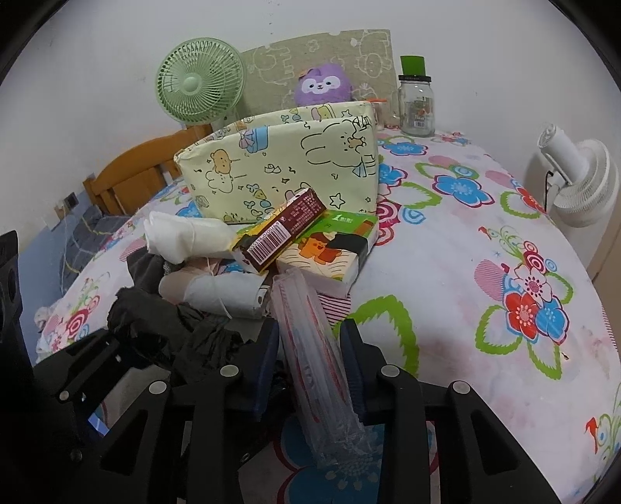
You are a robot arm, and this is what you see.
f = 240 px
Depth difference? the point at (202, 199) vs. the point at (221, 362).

12.1 cm.

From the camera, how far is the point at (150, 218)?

17.8 cm.

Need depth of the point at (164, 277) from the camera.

17.3 cm.

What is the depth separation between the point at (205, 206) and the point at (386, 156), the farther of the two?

10.1 cm.

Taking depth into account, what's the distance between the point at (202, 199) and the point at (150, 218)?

6.7 cm.

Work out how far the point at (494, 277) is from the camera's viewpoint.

14.1 cm.

